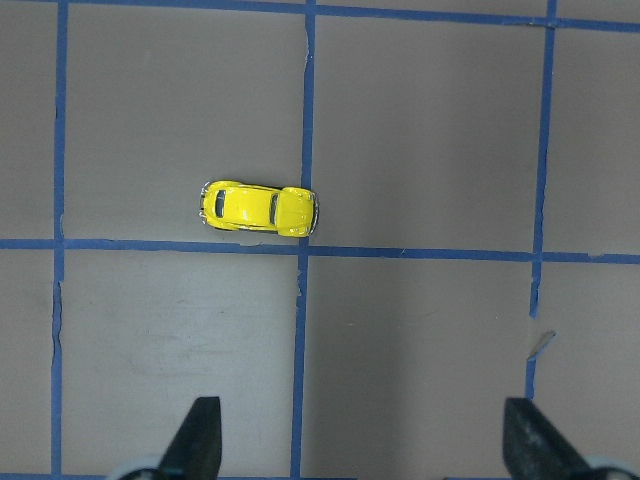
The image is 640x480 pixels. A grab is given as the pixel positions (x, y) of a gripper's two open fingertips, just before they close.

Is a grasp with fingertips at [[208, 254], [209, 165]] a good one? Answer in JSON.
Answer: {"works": false, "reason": "slips"}

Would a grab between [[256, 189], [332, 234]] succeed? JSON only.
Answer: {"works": false, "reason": "finger_hits_object"}

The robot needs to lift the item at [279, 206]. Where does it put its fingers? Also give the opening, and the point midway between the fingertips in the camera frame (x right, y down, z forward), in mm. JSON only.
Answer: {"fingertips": [[257, 242], [263, 175]], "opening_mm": 65, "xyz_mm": [-66, -29, 455]}

